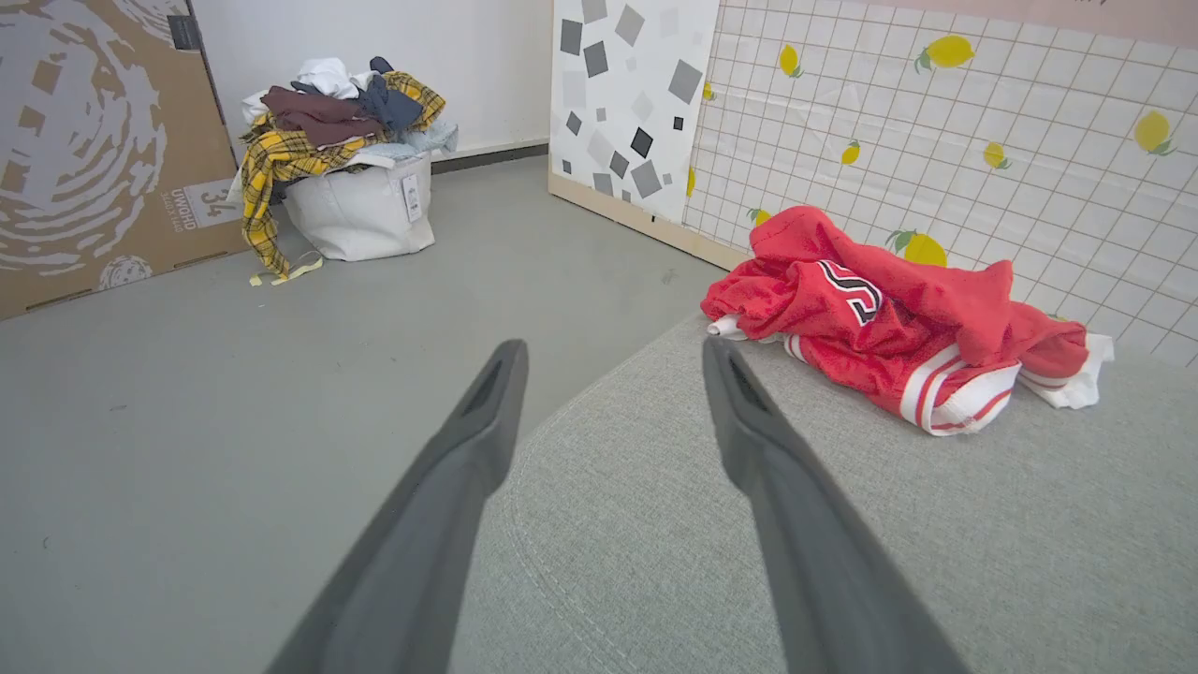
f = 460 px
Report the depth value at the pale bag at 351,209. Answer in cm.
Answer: 111.0
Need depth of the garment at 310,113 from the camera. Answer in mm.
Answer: 961
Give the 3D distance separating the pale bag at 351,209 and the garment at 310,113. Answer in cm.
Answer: 22.5
